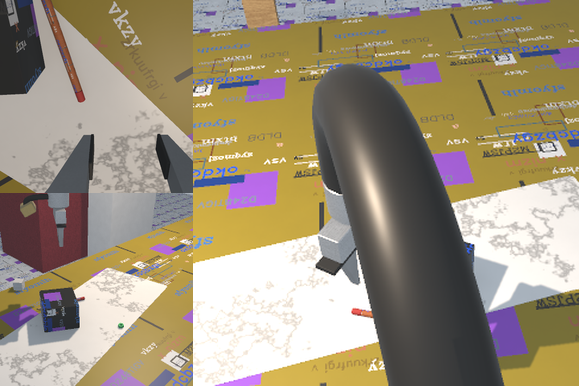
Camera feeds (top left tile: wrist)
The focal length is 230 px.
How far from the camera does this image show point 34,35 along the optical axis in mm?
233

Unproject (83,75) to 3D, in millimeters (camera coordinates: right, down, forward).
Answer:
(-15, -24, 267)

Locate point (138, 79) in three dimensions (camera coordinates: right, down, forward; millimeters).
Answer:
(48, -20, 266)

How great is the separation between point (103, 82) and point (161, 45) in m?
0.076

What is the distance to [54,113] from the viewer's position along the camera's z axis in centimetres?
29.3

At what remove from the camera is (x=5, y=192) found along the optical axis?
14.25 inches

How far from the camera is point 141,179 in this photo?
0.337m

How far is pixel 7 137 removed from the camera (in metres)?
0.313

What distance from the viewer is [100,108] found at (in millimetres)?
286

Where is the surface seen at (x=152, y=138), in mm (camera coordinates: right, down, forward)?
(73, 56, 303)

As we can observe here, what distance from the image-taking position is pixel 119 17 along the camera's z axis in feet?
0.775

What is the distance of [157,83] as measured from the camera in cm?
26.7

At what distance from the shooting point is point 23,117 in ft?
0.975
